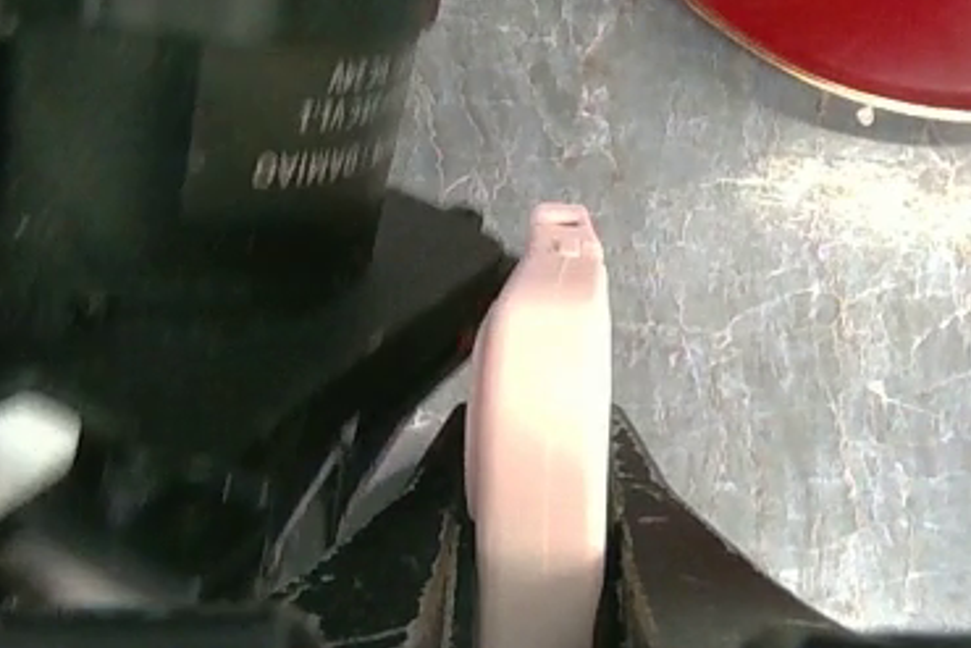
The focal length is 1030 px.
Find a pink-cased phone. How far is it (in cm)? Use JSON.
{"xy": [536, 442], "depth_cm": 9.3}
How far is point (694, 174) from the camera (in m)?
0.375
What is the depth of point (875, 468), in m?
0.367
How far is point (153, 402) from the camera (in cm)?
9.6
